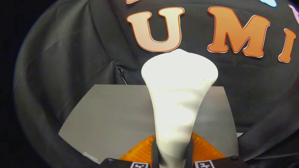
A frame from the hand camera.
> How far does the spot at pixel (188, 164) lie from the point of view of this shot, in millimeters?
approx. 61 mm
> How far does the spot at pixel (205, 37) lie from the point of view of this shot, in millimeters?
approx. 477 mm
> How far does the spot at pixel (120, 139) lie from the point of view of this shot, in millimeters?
approx. 205 mm
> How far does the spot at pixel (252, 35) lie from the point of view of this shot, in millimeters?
approx. 304 mm
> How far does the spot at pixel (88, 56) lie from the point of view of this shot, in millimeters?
approx. 626 mm
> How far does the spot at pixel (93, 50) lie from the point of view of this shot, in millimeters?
approx. 647 mm
